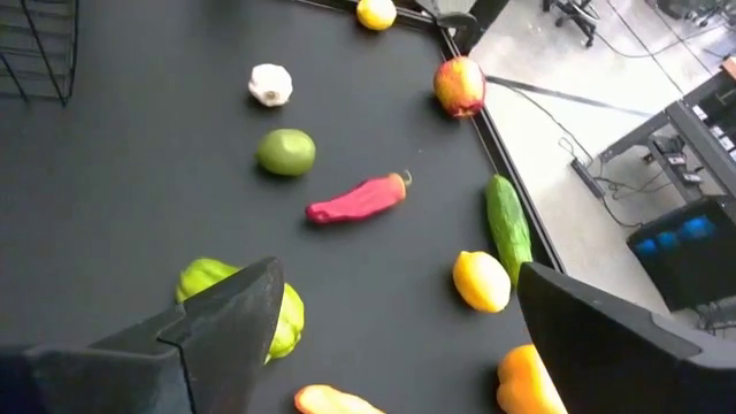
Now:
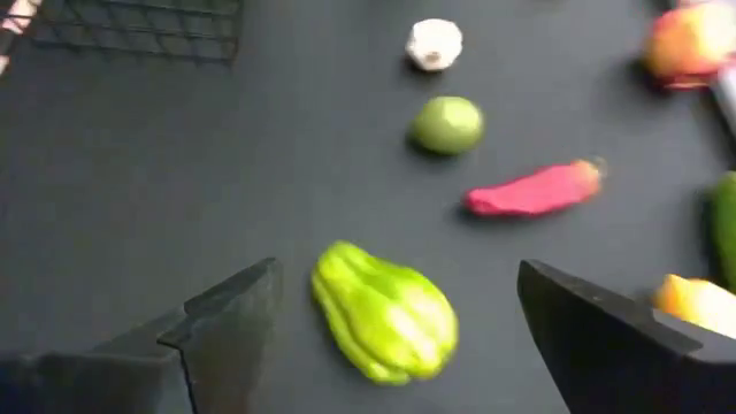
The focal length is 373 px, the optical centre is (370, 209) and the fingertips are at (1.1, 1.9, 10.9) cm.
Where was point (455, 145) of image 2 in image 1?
[296, 168]
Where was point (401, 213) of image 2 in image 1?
[254, 228]
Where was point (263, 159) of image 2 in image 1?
[115, 191]
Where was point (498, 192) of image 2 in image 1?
[332, 204]
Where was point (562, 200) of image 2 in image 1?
[381, 205]
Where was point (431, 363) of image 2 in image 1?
[287, 344]
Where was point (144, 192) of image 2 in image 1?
out of view
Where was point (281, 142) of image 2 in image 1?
[132, 174]
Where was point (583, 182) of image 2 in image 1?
[396, 189]
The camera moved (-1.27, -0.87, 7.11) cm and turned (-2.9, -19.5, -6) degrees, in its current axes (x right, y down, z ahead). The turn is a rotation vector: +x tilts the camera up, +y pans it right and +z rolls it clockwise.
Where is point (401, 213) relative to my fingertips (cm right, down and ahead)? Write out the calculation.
Match in image 1: (254, 228)
Lens distortion: small, but the parallax is too slight for a reliable depth
Depth by eye ~ 31.0 cm
Right of the camera = (x - centre x) * depth / focal length = (401 - 370) * 31.0 / 373 = 2.6 cm
Down from the camera = (y - centre y) * depth / focal length = (213 - 209) * 31.0 / 373 = 0.3 cm
From the fingertips = (right, down, depth) - fingertips = (2.6, 0.3, 31.0) - (1.1, 1.9, 10.9) = (1.5, -1.6, 20.1) cm
Is that point where the fingertips would close? no
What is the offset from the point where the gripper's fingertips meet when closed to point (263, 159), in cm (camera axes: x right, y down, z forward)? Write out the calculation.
Match in image 1: (115, 191)
Lens distortion: small, but the parallax is too slight for a reliable depth
Depth by eye ~ 30.8 cm
Right of the camera = (x - centre x) * depth / focal length = (263 - 370) * 30.8 / 373 = -8.8 cm
Down from the camera = (y - centre y) * depth / focal length = (159 - 209) * 30.8 / 373 = -4.1 cm
From the fingertips = (right, down, depth) - fingertips = (-8.8, -4.1, 30.8) - (1.1, 1.9, 10.9) = (-9.9, -6.0, 19.9) cm
Is that point where the fingertips would close? no
